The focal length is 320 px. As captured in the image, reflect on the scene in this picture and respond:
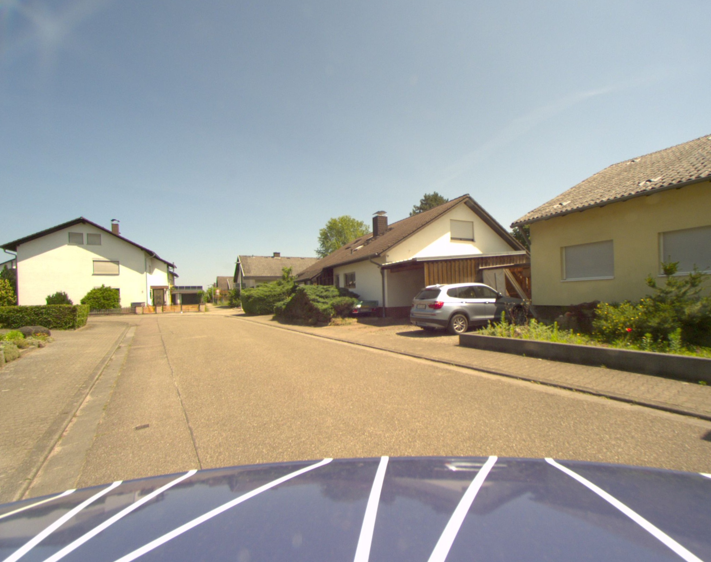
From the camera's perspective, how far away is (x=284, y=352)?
932cm

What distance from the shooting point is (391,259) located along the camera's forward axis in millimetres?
17139

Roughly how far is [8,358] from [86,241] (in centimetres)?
3116

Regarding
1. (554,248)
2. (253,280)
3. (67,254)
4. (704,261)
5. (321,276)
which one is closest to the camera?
(704,261)

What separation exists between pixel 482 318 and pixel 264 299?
1793cm

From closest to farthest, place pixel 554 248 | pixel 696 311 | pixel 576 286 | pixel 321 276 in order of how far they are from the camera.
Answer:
pixel 696 311
pixel 576 286
pixel 554 248
pixel 321 276

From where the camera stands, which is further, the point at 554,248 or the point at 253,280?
the point at 253,280

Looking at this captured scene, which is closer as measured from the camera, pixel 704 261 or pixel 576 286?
pixel 704 261

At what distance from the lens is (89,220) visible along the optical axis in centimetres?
3375

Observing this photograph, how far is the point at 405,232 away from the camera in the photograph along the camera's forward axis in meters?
17.6

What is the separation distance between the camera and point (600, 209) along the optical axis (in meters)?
8.80

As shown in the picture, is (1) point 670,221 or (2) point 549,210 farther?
(2) point 549,210

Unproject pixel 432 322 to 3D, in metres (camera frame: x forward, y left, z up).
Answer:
(9.84, -2.48, -1.32)

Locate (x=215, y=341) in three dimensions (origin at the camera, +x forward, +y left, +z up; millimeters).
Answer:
(12204, 5059, -2257)

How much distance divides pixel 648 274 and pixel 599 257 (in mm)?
1539

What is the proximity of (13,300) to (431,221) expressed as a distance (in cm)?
3794

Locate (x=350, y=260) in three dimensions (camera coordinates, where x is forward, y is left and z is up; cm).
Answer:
(1927, 21, 118)

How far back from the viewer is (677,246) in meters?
7.86

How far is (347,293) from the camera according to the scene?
61.1 ft

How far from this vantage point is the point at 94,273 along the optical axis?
112 feet

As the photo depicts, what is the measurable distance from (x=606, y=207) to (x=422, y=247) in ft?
30.7

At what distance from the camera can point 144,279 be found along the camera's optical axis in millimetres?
35758

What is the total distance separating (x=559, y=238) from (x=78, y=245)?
134 feet
